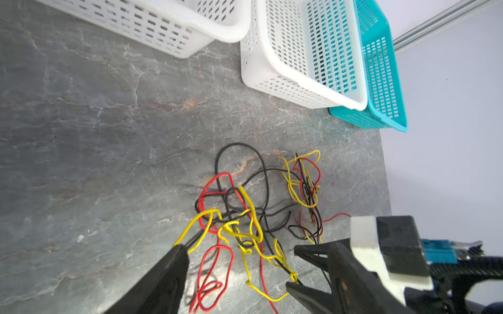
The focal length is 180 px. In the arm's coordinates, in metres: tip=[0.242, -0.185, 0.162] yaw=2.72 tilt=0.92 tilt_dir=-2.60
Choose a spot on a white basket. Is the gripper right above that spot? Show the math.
White basket: at (301, 61)
Going straight down, the gripper lands at: (176, 227)
Offset right in the image ≈ 0.233 m
Offset up in the image ≈ 0.321 m
Image right, in the arm's axes = (cos(yaw), sin(yaw)) = (cos(2.72), sin(2.72)) = (-0.912, 0.409)
Image up, in the arm's axes = (-sin(yaw), cos(yaw)) = (-0.409, -0.912)
Move = offset right · image right + offset up · image up = 0.233 · (-0.912, 0.409) + 0.321 · (-0.409, -0.912) = (-0.344, -0.197) m
Goal = tip + move = (0.242, -0.185) + (-0.344, -0.197) = (-0.102, -0.382) m
Distance to move = √((-0.344)² + (-0.197)²) = 0.396 m
Lined up (within 0.02 m)? 0.396 ≥ 0.02, so no
